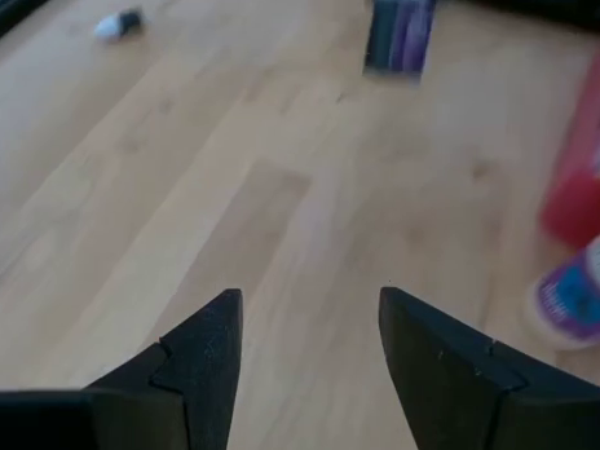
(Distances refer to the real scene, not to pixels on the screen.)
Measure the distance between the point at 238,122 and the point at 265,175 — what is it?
6.1 cm

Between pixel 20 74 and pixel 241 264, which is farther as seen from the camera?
pixel 20 74

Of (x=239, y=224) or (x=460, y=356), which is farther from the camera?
(x=239, y=224)

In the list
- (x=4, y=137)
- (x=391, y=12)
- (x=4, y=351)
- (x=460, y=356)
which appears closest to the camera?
(x=460, y=356)

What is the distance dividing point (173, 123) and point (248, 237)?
0.128 meters

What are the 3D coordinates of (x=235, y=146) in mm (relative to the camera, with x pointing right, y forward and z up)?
(-52, 336, 63)

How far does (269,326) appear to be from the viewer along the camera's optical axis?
0.862 feet

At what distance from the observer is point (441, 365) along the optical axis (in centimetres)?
7.6

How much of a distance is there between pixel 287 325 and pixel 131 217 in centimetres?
13.8

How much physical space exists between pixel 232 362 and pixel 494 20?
47.7 centimetres

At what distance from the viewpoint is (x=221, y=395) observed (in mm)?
79

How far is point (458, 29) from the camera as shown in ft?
1.415

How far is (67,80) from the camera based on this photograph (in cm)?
36.5

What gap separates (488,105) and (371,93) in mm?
101

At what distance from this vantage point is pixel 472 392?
0.067 metres

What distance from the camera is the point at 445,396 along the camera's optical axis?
75 mm

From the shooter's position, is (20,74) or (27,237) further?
(20,74)

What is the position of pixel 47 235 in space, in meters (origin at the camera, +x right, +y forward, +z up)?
(-0.180, 0.284, -0.008)

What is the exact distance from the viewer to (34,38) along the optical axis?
15.45 inches

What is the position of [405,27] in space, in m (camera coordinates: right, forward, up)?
(0.032, 0.131, 0.060)

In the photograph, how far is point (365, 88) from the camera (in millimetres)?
379

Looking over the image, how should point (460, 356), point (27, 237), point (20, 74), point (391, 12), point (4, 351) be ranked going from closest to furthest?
point (460, 356) < point (391, 12) < point (4, 351) < point (27, 237) < point (20, 74)

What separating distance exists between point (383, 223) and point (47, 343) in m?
0.237
